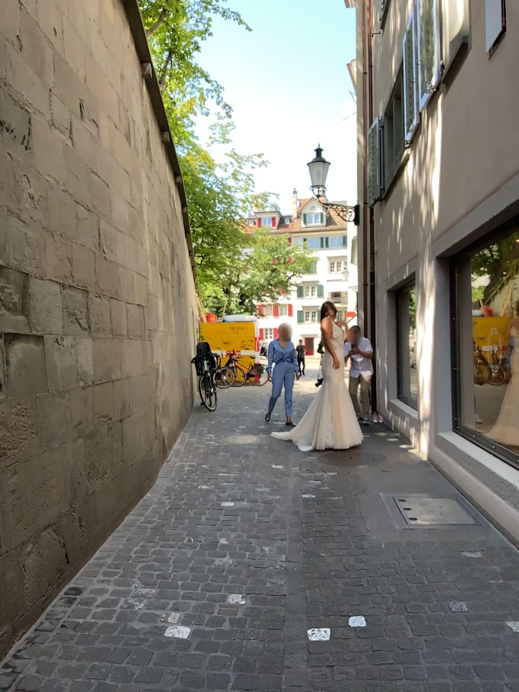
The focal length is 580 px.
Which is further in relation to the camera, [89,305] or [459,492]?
[459,492]

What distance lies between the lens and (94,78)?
4270 millimetres

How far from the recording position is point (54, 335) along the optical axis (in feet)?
10.2

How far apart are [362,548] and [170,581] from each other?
1179 mm

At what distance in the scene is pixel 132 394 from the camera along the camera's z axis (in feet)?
15.6

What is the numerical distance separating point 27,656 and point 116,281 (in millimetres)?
2714

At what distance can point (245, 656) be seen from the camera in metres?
2.43

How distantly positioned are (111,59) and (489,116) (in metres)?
3.15

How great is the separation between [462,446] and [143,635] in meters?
2.97

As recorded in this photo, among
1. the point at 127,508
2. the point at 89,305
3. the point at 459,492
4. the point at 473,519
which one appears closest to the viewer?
the point at 89,305

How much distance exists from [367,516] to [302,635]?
1.67m

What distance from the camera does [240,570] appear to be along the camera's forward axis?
10.8 ft

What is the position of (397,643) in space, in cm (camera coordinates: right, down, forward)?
(58, 127, 247)

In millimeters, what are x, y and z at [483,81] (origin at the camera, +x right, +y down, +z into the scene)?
(1491, -1756, 3879)

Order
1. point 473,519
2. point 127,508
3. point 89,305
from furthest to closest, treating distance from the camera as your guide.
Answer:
point 127,508
point 473,519
point 89,305

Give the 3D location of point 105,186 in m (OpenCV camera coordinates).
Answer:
(-1.16, -1.18, 4.36)

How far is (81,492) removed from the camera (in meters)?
3.38

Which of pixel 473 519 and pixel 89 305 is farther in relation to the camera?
pixel 473 519

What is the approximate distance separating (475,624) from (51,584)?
2.04 meters

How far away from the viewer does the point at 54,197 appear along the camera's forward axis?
3236mm

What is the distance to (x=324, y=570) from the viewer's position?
3.25 metres

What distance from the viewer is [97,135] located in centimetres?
424

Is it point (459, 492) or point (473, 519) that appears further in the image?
point (459, 492)
